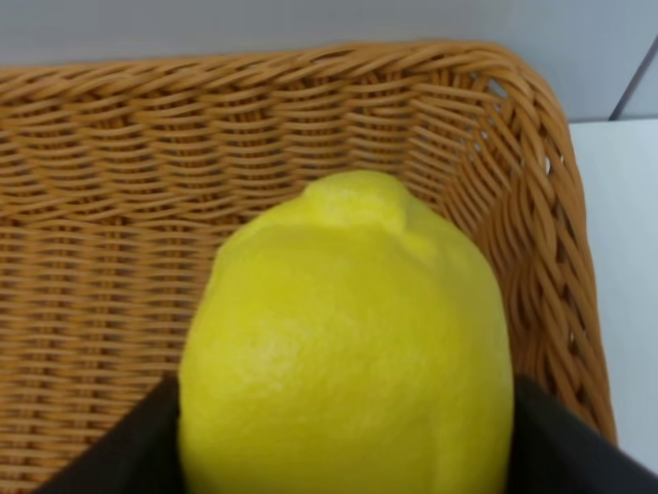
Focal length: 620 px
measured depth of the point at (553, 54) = 22 centimetres
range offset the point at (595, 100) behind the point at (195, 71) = 5 centimetres
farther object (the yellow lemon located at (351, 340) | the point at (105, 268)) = the point at (105, 268)
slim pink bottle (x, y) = not in view
